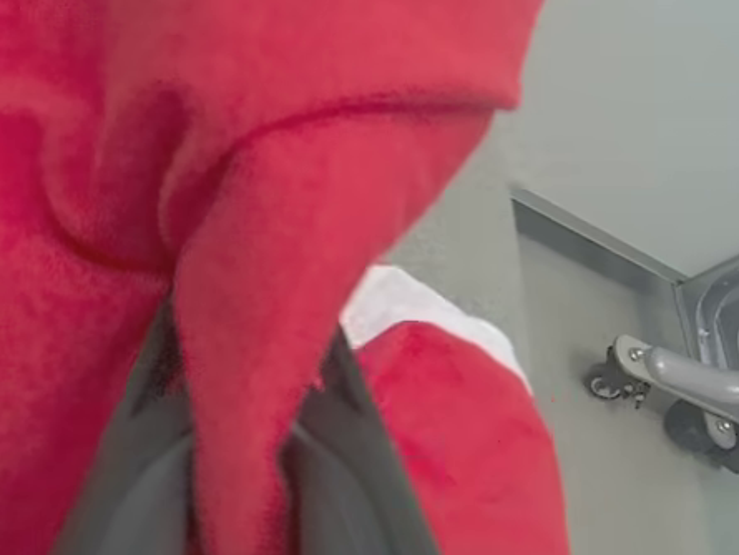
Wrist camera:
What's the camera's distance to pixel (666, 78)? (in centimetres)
about 76.0 cm
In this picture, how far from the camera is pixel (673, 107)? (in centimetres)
about 78.4 cm
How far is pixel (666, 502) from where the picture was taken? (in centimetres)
about 84.1 cm
